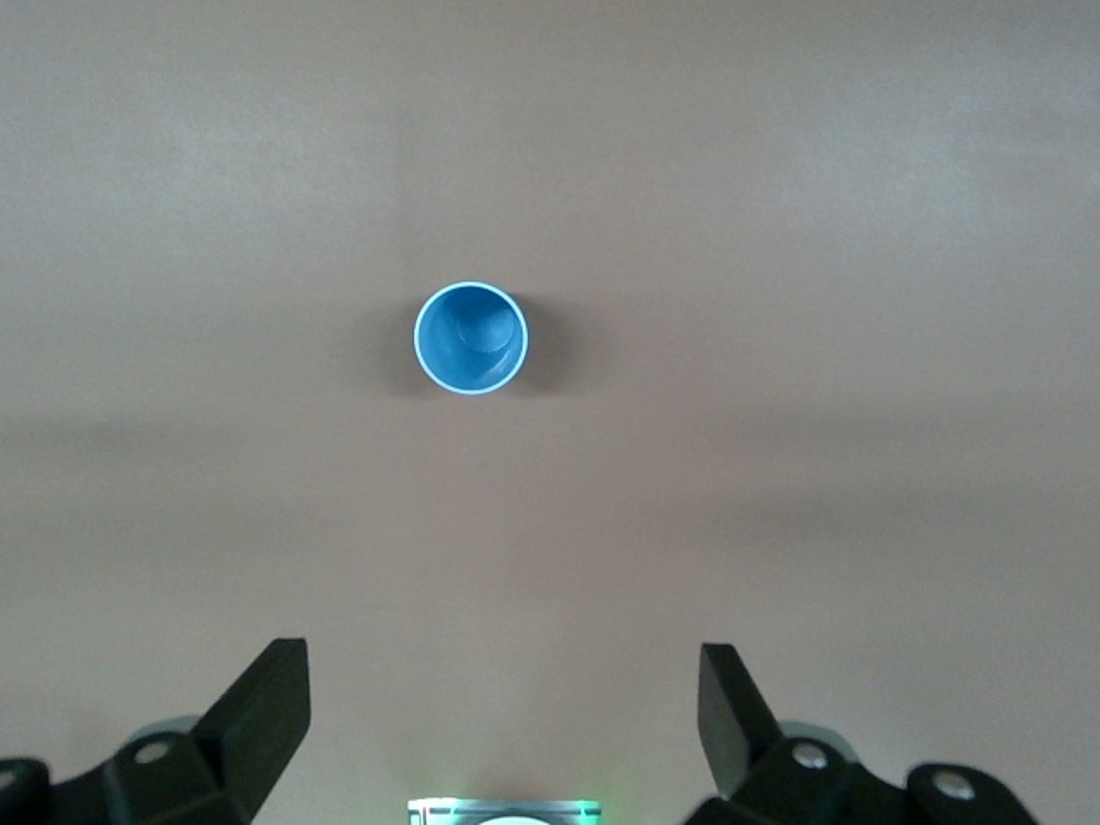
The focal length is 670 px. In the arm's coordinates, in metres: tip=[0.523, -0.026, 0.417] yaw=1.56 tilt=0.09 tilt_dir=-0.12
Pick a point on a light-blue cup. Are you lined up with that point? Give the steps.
Light-blue cup: at (471, 327)
Going straight down, the gripper lands at: (541, 384)
Offset right in the picture: about -0.057 m
Offset up in the picture: about 0.050 m
Picture right, in the arm's axes = (cos(yaw), sin(yaw)) = (cos(1.56), sin(1.56)) = (0.011, 1.000)
Picture up, in the arm's axes = (-sin(yaw), cos(yaw)) = (-1.000, 0.011)
Move = offset right * picture right + offset up * picture up = -0.057 * (0.011, 1.000) + 0.050 * (-1.000, 0.011) = (-0.051, -0.056) m
Goal = tip + move = (0.523, -0.026) + (-0.051, -0.056) = (0.472, -0.082) m
Length of the move = sqrt((-0.051)^2 + (-0.056)^2) = 0.076 m
Lined up (within 0.02 m)? 0.076 >= 0.02, so no
